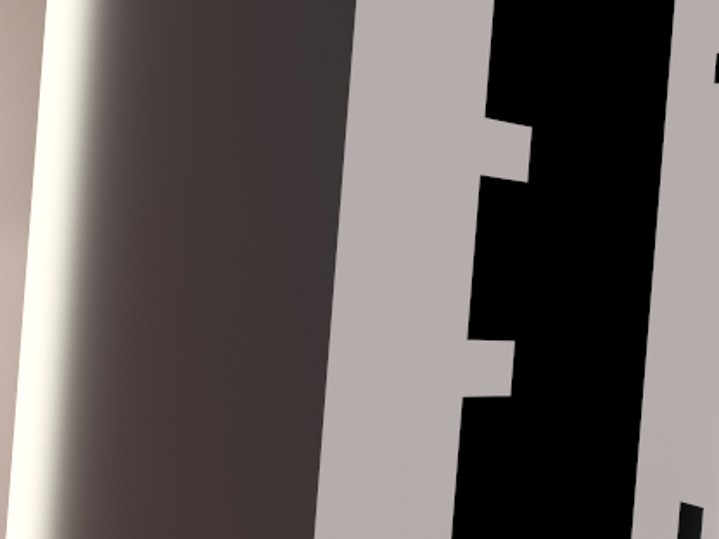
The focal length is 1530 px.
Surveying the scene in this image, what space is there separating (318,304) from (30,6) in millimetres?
4366

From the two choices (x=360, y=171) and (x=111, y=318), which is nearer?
(x=360, y=171)

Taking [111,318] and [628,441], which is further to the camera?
[628,441]

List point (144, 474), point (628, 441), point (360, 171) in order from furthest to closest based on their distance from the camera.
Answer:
1. point (628, 441)
2. point (144, 474)
3. point (360, 171)

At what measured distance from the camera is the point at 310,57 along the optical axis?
2256 millimetres

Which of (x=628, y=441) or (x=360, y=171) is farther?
(x=628, y=441)

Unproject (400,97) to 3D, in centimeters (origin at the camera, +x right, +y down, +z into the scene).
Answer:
(6, -26, 230)

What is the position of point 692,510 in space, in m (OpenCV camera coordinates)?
(0.67, 0.49, 3.12)

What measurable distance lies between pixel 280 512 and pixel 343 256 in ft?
1.28

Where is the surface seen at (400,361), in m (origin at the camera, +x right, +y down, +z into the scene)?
(0.06, 0.14, 2.34)

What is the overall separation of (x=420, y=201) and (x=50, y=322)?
2.28ft

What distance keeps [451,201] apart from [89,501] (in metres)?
0.78

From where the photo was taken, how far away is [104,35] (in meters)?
2.55

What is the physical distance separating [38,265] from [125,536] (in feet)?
1.65

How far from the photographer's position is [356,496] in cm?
228

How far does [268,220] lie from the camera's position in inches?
90.3

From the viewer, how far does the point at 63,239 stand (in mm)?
2592

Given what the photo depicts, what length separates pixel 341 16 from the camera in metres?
2.22

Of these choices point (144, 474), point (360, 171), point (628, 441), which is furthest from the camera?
point (628, 441)

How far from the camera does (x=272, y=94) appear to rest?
90.6 inches

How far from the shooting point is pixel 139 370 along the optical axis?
2.46 meters

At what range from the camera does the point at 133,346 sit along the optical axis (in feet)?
8.10

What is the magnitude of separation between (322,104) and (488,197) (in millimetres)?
388
